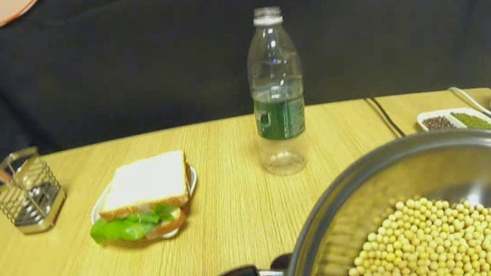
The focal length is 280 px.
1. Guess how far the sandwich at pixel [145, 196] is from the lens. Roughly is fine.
27 cm
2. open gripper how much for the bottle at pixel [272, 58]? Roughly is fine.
5 cm
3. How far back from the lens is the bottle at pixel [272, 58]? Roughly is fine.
25 cm
